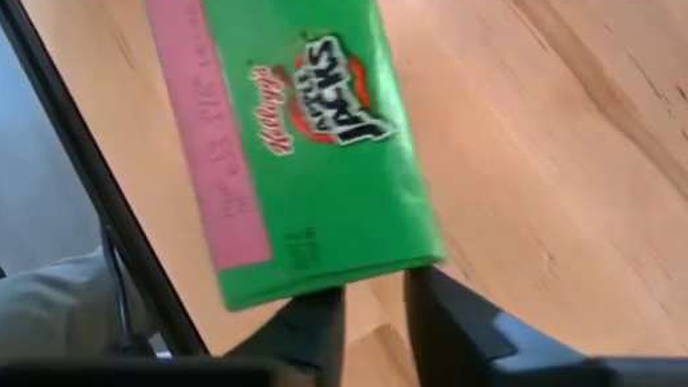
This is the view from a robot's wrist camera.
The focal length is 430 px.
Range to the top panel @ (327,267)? 7.7 cm
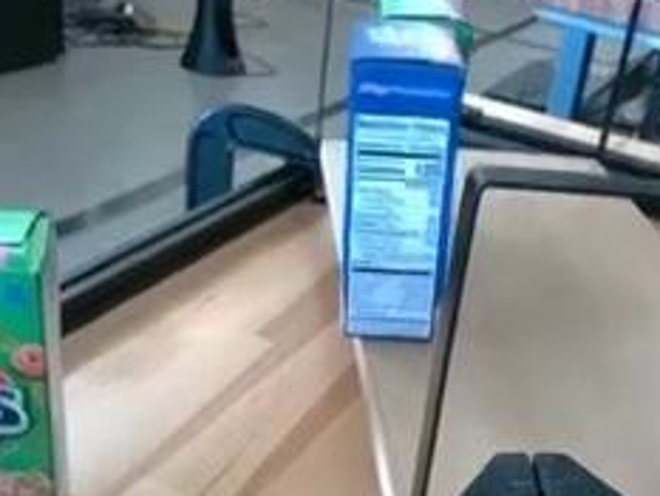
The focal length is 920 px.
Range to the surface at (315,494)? 37.8 cm
